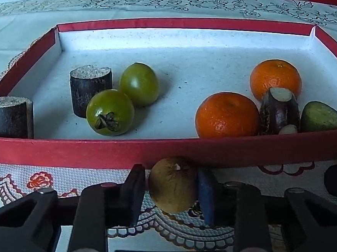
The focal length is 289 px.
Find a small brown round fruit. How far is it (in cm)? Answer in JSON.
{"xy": [174, 185], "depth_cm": 13.9}
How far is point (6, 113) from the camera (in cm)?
16.5
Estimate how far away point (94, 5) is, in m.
0.499
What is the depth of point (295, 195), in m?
0.089
